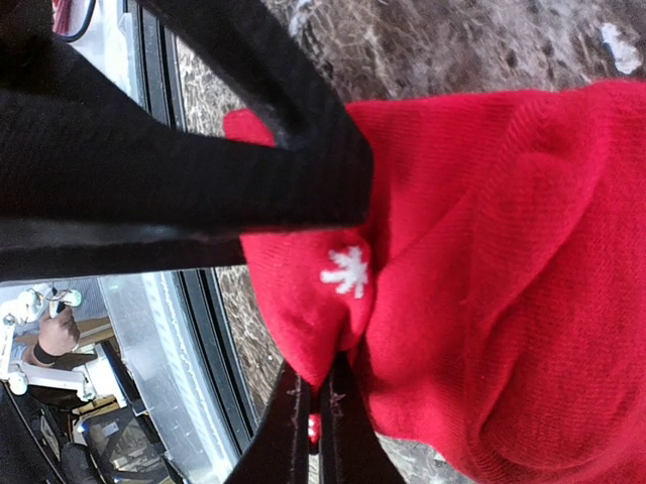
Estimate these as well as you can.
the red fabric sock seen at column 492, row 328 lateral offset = 2.8 cm right
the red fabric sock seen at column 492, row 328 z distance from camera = 5.0 cm
